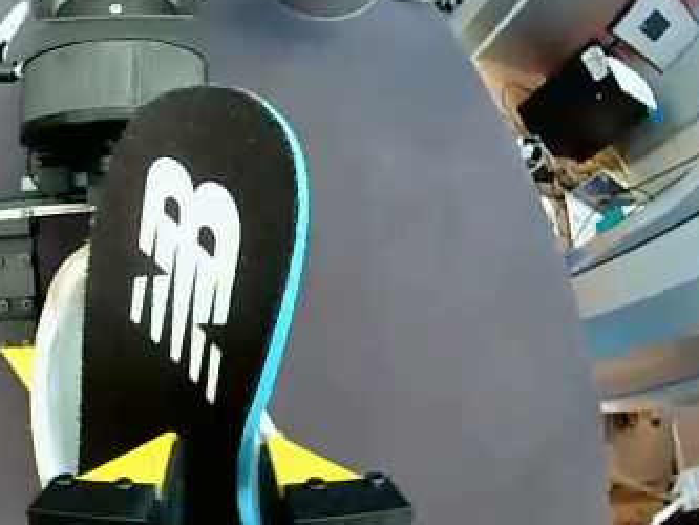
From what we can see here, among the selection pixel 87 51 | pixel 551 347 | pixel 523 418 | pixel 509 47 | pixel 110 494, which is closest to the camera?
pixel 110 494

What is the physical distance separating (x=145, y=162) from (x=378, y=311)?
0.700ft

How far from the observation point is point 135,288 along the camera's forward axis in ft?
0.348

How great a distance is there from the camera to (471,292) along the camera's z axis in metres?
0.344

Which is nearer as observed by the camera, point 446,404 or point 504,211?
point 446,404

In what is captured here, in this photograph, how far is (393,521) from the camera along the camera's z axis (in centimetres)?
7.8

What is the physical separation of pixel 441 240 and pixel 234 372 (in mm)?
270

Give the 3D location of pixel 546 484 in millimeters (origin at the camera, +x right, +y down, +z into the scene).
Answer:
(184, 182, 324)

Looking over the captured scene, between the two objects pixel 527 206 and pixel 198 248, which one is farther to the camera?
pixel 527 206

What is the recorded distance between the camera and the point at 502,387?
1.080 feet

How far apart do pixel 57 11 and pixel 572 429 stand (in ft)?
1.570

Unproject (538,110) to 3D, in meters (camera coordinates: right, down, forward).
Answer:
(0.919, -0.679, 1.857)

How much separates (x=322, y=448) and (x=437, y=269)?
0.514 feet

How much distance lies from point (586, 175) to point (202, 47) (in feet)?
7.273

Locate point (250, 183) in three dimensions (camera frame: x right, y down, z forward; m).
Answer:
(-0.022, -0.018, 0.100)

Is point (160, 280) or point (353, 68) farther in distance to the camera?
point (353, 68)

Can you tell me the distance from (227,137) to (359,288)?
0.205 meters

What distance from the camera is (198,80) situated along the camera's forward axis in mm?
127

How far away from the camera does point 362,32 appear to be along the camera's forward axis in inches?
16.02

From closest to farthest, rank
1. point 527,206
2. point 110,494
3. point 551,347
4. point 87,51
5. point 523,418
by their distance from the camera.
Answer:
point 110,494, point 87,51, point 523,418, point 551,347, point 527,206

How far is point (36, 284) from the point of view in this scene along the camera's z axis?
0.162m

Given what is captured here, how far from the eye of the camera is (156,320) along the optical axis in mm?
105

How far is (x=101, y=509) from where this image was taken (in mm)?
65
